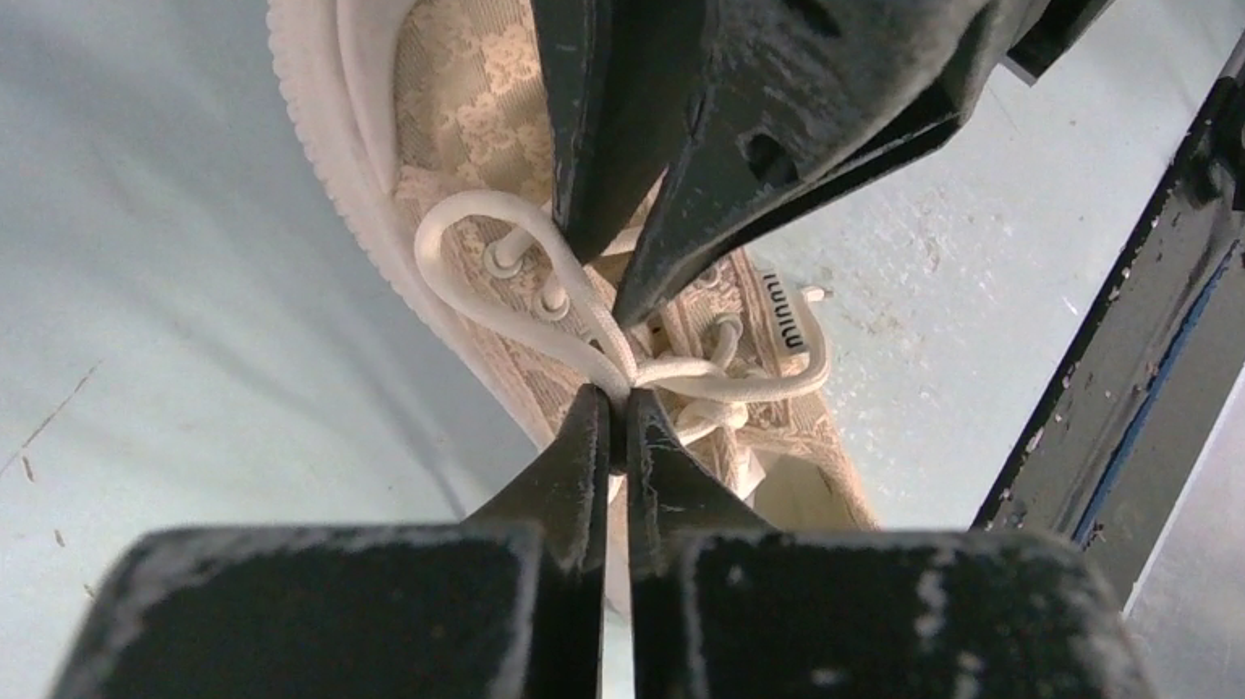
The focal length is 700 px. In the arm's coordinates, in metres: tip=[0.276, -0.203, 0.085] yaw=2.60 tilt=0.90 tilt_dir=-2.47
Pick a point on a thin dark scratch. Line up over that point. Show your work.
Thin dark scratch: at (15, 455)
Going straight down, the gripper lands at: (524, 362)
Gap right in the picture: about -0.129 m
Gap up in the picture: about -0.016 m
Picture right, in the arm's axes = (cos(yaw), sin(yaw)) = (cos(2.60), sin(2.60)) = (-0.857, 0.516)
Picture up, in the arm's axes = (-sin(yaw), cos(yaw)) = (-0.516, -0.857)
Move = gap right * picture right + gap up * picture up = -0.129 * (-0.857, 0.516) + (-0.016) * (-0.516, -0.857) = (0.119, -0.053) m
Target = tip + move = (0.276, -0.203) + (0.119, -0.053) = (0.395, -0.256) m
Length of the move = sqrt(0.119^2 + (-0.053)^2) = 0.130 m
Lined up before the move (within 0.02 m)? 0.130 >= 0.02, so no
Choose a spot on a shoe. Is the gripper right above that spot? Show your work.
Shoe: at (402, 15)
Going straight down, the gripper lands at: (524, 362)
Gap right in the picture: about -0.041 m
Gap up in the picture: about 0.085 m
Picture right, in the arm's axes = (cos(yaw), sin(yaw)) = (cos(2.60), sin(2.60)) = (-0.857, 0.516)
Picture up, in the arm's axes = (-sin(yaw), cos(yaw)) = (-0.516, -0.857)
Move = gap right * picture right + gap up * picture up = -0.041 * (-0.857, 0.516) + 0.085 * (-0.516, -0.857) = (-0.009, -0.094) m
Target = tip + move = (0.276, -0.203) + (-0.009, -0.094) = (0.267, -0.297) m
Length of the move = sqrt((-0.009)^2 + (-0.094)^2) = 0.094 m
Lined up (within 0.02 m)? 0.094 >= 0.02, so no
